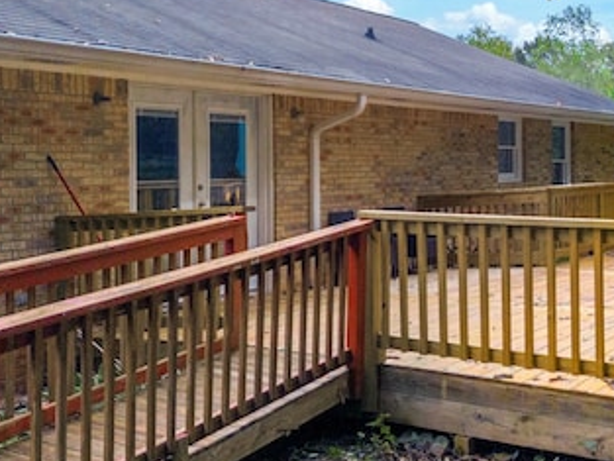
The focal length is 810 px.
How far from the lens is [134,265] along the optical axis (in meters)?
5.55

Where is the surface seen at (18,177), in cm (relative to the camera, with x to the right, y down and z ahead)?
(-209, -40, 629)

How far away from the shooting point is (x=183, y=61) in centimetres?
644

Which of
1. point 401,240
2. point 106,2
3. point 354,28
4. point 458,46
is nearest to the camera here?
point 401,240

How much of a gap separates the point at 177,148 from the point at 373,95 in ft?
7.48

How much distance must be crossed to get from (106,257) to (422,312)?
6.40ft

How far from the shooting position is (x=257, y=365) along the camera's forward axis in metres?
4.71

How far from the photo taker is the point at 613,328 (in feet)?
19.6

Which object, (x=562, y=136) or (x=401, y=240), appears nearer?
(x=401, y=240)

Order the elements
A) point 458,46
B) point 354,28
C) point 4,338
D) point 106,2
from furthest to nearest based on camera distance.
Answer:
point 458,46 > point 354,28 > point 106,2 > point 4,338

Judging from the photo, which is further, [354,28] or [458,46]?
[458,46]

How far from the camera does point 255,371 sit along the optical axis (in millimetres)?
4806

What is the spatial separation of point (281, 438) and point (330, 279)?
989mm

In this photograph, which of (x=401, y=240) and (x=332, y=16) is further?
(x=332, y=16)

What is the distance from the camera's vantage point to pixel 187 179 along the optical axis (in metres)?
7.71

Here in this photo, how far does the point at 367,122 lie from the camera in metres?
9.58

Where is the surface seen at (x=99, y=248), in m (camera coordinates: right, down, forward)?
(-1.20, 0.09, 5.00)

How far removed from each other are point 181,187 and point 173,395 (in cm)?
364

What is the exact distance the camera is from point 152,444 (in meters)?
4.19

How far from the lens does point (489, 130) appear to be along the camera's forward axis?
11949 millimetres

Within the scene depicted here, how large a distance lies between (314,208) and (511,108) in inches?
148

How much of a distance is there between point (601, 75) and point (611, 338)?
39058mm

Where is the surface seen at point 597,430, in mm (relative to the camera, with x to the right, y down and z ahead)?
(1648, 1137, 4548)
